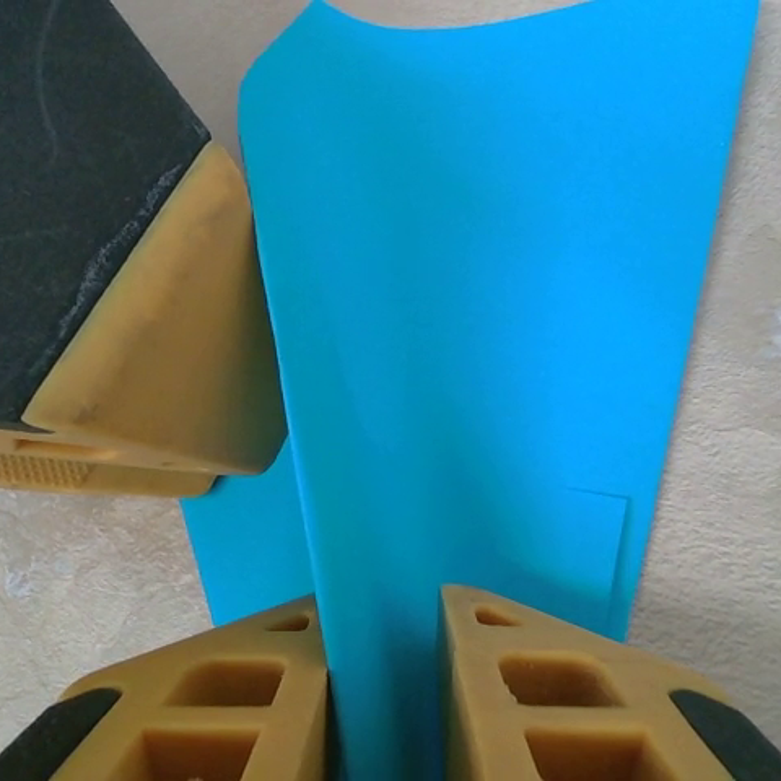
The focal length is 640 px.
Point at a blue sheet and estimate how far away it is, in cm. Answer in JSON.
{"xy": [485, 202], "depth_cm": 12.1}
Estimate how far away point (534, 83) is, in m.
0.125
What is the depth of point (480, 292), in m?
0.115
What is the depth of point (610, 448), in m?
0.098
